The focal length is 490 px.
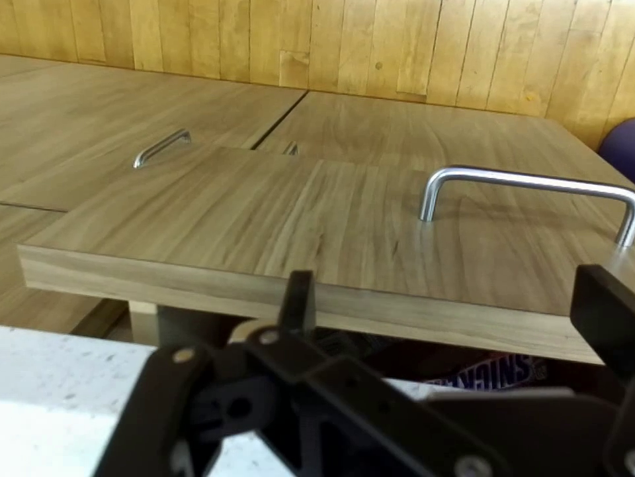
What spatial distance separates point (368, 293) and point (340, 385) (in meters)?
0.110

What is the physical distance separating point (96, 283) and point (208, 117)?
472 millimetres

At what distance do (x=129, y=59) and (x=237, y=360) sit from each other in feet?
3.256

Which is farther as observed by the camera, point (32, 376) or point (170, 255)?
point (170, 255)

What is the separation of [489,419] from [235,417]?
6.0cm

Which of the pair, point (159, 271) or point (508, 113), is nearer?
point (159, 271)

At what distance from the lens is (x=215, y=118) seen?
65.3 centimetres

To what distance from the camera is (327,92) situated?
3.013ft

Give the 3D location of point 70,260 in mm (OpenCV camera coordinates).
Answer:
(-103, 9, 212)

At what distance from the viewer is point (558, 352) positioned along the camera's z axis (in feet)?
0.644

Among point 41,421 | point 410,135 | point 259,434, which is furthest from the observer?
point 410,135

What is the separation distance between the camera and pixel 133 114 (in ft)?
2.094

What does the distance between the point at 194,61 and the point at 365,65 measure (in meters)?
0.327

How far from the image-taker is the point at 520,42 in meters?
0.822

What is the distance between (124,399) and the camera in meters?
0.172

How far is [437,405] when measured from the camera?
0.302 ft

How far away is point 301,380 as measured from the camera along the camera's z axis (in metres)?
0.095

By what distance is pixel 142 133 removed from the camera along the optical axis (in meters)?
0.567

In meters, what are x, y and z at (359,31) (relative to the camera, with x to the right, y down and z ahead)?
(0.076, -0.370, 0.866)

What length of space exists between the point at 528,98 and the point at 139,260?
83.1cm

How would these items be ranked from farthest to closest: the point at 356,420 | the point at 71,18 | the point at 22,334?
the point at 71,18 > the point at 22,334 > the point at 356,420

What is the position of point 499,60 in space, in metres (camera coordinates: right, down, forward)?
(0.323, -0.315, 0.839)

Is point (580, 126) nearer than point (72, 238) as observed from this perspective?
No
